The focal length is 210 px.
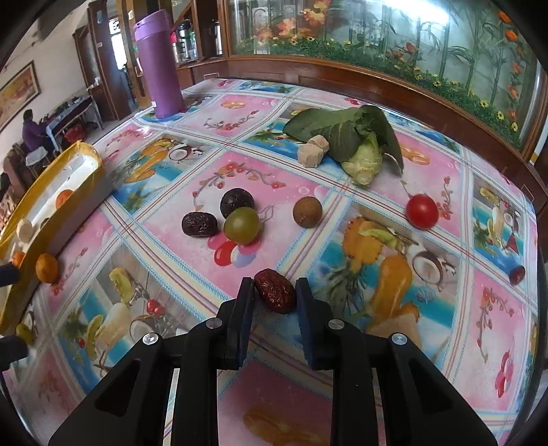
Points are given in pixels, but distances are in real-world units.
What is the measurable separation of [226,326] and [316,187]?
0.477ft

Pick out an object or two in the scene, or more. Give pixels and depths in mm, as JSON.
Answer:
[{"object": "table", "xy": [390, 191], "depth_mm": 183}, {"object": "tall purple plastic flask", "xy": [159, 65], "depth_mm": 242}, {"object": "glossy fruit-printed tablecloth", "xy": [376, 240], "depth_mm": 151}, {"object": "red date", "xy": [274, 294], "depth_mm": 115}]

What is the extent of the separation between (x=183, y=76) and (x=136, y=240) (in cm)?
144.7

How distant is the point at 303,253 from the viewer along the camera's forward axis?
0.15 meters

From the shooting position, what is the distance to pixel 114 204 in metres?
0.19

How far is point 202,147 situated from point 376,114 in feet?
0.65

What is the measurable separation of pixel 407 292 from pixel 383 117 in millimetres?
146

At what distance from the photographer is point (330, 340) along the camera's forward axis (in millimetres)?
73

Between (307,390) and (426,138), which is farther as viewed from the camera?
(426,138)

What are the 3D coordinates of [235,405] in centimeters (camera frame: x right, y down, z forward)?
(-2.1, 10.0, 8.7)

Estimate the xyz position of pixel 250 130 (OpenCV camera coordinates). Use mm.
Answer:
(-29, -129, 256)

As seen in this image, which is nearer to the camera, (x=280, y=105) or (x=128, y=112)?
(x=280, y=105)

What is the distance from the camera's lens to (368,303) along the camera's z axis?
122 millimetres

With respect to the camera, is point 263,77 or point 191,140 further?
point 263,77

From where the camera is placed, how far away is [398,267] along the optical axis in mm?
137

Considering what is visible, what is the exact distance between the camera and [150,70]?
9.66 inches

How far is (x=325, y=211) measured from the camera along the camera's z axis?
170 mm

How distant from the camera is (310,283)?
133 mm
